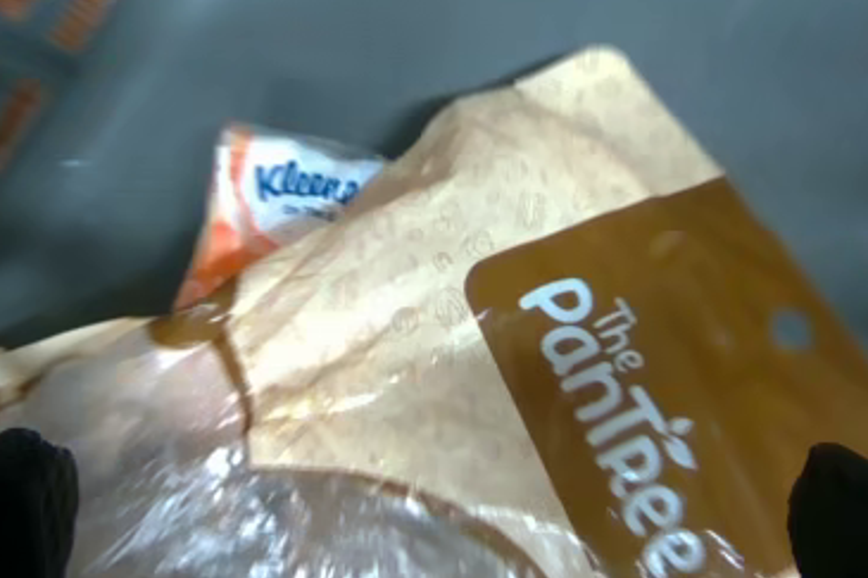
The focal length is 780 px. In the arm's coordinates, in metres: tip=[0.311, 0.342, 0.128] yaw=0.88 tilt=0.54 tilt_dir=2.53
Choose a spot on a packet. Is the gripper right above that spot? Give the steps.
Packet: pixel (286, 181)
Where the gripper would land: (429, 413)
Error right in the image ~ -0.034 m
Error up in the image ~ 0.046 m
Image right, in the arm's axes = (cos(yaw), sin(yaw)) = (cos(0.88), sin(0.88)) = (0.637, 0.771)
Image up, in the arm's axes = (-sin(yaw), cos(yaw)) = (-0.771, 0.637)
Move = error right * image right + error up * image up = -0.034 * (0.637, 0.771) + 0.046 * (-0.771, 0.637) = (-0.057, 0.003) m
New position = tip + move = (0.311, 0.342) + (-0.057, 0.003) = (0.254, 0.345) m
Distance to move = sqrt((-0.057)**2 + 0.003**2) = 0.057 m
Lined up (within 0.02 m)? 0.057 >= 0.02, so no
